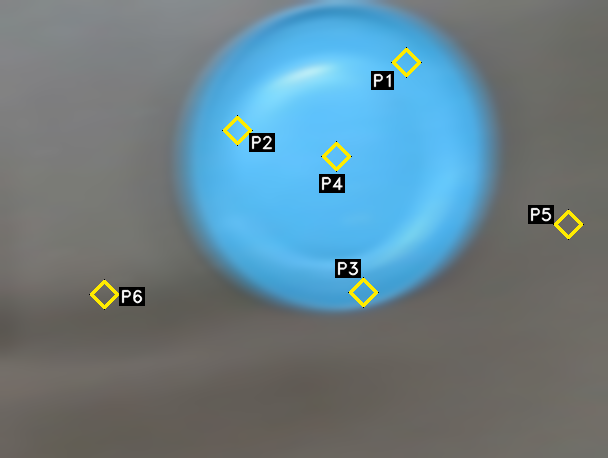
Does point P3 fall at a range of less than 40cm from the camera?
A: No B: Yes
A
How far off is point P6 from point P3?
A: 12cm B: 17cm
B
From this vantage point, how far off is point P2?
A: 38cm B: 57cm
B
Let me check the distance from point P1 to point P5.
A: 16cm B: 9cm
A
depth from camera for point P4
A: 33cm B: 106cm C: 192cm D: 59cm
D
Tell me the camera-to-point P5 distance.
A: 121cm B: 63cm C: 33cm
B
